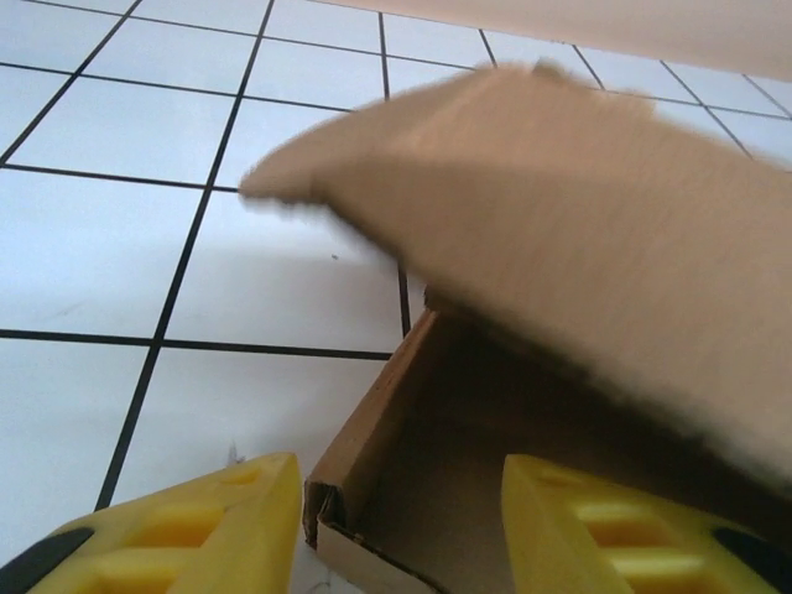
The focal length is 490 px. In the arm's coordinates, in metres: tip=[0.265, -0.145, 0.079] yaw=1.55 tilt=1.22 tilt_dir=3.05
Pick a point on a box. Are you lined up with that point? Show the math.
Box: at (402, 514)
Going straight down, the gripper lands at: (360, 561)
Offset right in the picture: about 0.017 m
Offset up in the picture: about 0.021 m
Picture right, in the arm's axes = (cos(yaw), sin(yaw)) = (cos(1.55), sin(1.55)) = (0.021, 1.000)
Picture up, in the arm's axes = (-sin(yaw), cos(yaw)) = (-1.000, 0.021)
Move = offset right * picture right + offset up * picture up = 0.017 * (0.021, 1.000) + 0.021 * (-1.000, 0.021) = (-0.021, 0.017) m
Goal = tip + move = (0.265, -0.145) + (-0.021, 0.017) = (0.244, -0.128) m
Distance to move = sqrt((-0.021)^2 + 0.017^2) = 0.027 m
Lined up (within 0.02 m)? 0.027 >= 0.02, so no
